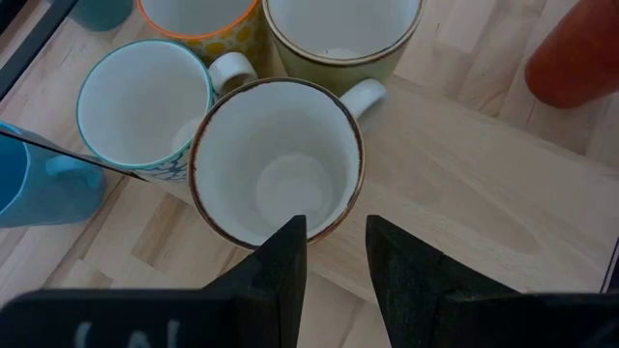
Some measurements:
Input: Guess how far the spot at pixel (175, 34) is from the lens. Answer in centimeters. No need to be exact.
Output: approximately 19cm
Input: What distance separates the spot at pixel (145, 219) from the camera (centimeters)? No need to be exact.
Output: approximately 32cm
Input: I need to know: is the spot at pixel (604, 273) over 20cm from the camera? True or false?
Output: true
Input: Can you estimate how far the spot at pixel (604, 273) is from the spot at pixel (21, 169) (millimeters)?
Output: approximately 512mm
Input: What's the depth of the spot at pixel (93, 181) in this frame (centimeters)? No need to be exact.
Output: approximately 30cm
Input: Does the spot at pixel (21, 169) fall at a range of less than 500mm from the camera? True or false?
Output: true
